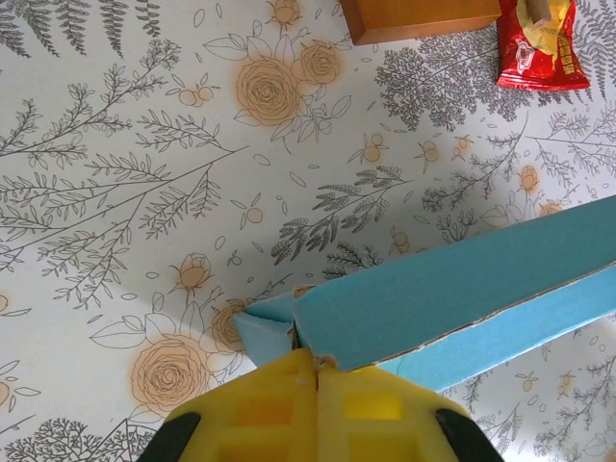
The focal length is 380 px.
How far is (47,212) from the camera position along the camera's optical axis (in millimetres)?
187

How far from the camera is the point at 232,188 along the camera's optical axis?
219 millimetres

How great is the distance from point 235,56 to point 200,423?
0.22 meters

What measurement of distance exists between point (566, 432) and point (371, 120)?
0.921ft

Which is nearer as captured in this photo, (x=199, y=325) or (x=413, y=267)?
(x=413, y=267)

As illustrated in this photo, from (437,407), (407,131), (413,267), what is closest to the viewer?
(437,407)

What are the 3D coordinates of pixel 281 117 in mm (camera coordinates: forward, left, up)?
(232, 18, 70)

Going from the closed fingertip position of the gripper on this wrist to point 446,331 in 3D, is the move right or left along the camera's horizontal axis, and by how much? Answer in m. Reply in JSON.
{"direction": "right", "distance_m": 0.030}

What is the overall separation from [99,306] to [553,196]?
0.33 metres

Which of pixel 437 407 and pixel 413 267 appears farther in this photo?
pixel 413 267

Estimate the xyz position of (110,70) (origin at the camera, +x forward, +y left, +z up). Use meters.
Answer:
(0.202, 0.109, 0.088)

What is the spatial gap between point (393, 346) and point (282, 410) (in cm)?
2.7

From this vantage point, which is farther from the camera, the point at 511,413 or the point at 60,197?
the point at 511,413

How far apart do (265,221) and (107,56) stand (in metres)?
0.12

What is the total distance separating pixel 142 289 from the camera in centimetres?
19.9

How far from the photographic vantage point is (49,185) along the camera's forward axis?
0.19 meters

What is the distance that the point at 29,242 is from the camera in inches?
7.23

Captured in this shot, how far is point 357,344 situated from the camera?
83 millimetres

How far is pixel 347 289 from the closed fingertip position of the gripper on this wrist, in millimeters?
21

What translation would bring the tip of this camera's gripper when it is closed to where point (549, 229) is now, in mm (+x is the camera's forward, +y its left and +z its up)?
(30, -77, 35)

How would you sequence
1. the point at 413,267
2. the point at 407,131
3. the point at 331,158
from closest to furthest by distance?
the point at 413,267
the point at 331,158
the point at 407,131

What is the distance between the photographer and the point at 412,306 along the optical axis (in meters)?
0.09

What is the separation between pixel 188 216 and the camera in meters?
0.21

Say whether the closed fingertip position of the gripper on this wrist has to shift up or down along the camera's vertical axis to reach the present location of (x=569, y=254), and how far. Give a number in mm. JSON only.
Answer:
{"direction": "up", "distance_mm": 27}

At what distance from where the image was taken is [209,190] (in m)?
0.21

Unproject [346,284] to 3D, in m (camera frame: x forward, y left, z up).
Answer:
(0.098, -0.009, -0.014)

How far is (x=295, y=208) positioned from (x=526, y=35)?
0.749 ft
